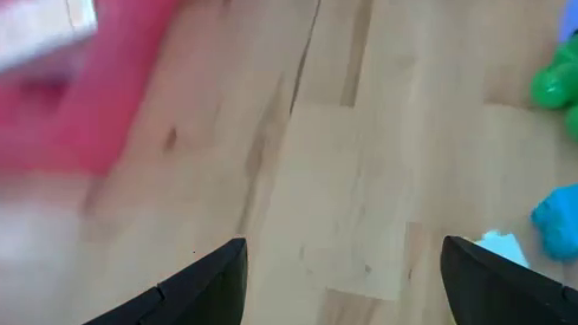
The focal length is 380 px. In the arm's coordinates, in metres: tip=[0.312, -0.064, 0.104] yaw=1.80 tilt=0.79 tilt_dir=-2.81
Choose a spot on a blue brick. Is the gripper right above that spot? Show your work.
Blue brick: at (572, 221)
Spot straight below the gripper: (351, 308)
Offset right in the picture: about 0.113 m
Offset up in the picture: about 0.035 m
Picture right, in the arm's axes = (cos(yaw), sin(yaw)) = (cos(1.80), sin(1.80)) = (-0.227, 0.974)
Picture up, in the arm's axes = (-sin(yaw), cos(yaw)) = (-0.974, -0.227)
Move = offset right * picture right + offset up * picture up = 0.113 * (-0.227, 0.974) + 0.035 * (-0.974, -0.227) = (-0.060, 0.102) m
Goal = tip + move = (0.312, -0.064) + (-0.060, 0.102) = (0.252, 0.038) m
Length of the move = sqrt((-0.060)^2 + 0.102^2) = 0.118 m
Lined up (within 0.02 m)? 0.118 >= 0.02, so no
